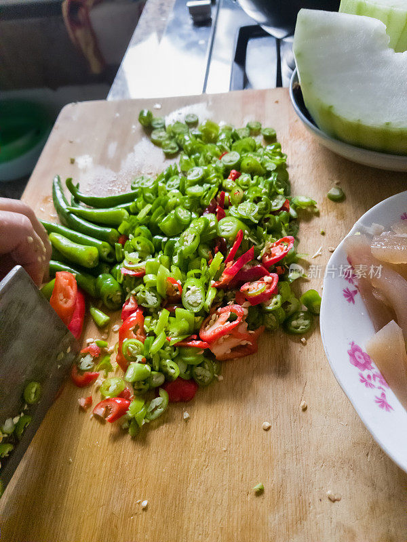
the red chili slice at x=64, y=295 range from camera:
0.405 m
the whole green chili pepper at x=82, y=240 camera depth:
0.438 m
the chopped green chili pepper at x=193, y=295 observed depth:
0.383 m
